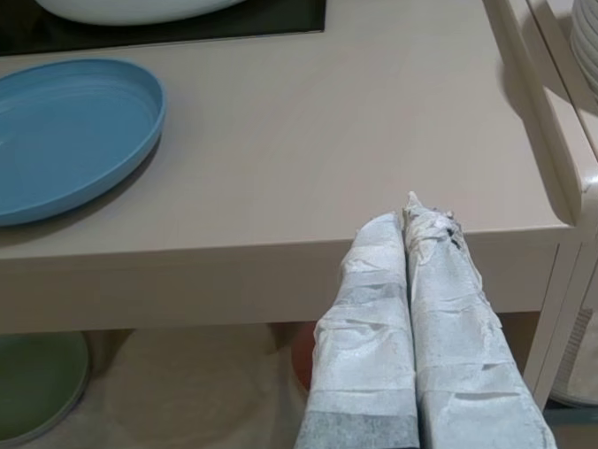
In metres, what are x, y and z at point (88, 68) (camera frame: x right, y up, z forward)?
(-0.178, 0.132, 0.513)

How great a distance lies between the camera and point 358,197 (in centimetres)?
37.8

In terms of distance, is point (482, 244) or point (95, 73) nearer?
point (482, 244)

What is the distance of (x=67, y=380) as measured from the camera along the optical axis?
0.823 metres

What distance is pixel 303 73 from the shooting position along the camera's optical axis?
49.7 cm

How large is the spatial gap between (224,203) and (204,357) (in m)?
0.478

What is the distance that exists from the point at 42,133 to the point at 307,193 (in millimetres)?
234

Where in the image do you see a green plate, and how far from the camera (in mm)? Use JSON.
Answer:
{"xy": [15, 385], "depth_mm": 829}

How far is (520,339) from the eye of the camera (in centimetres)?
45.0

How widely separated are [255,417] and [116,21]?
487 mm

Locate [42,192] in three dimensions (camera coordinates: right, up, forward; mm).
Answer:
(-181, 22, 424)

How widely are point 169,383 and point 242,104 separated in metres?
0.473

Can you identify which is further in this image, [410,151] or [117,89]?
[117,89]

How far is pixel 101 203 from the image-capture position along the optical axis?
40.9cm

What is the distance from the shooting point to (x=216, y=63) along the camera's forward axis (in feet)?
1.731

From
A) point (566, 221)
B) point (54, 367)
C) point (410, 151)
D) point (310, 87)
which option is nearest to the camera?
point (566, 221)

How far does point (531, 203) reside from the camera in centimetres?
35.2

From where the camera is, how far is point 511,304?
0.400m
